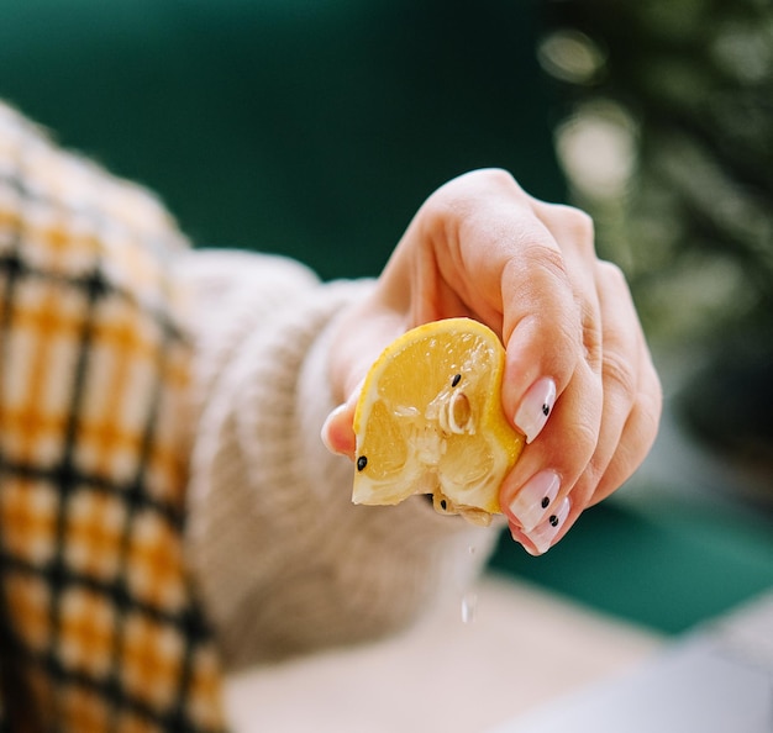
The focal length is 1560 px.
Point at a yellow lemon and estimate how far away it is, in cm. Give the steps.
Position in the image: (436, 422)
Endpoints: (436, 509), (448, 318)
Size in the image = √((448 − 436)² + (509 − 318)²) = 191 px
Actual size ≈ 5.3 cm
Depth = focal length × actual size / size in the image = 1560 × 5.3 / 191 = 43.3 cm
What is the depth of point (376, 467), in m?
0.439
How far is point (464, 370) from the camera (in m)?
0.428
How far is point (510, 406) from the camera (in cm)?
41.7
